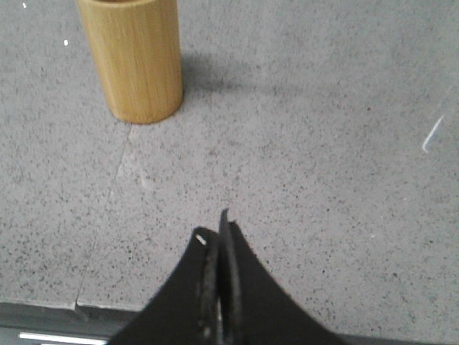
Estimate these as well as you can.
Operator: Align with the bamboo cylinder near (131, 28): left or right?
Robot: Confirmed: left.
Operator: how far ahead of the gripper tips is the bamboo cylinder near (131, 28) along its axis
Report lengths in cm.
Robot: 20.9 centimeters or so.
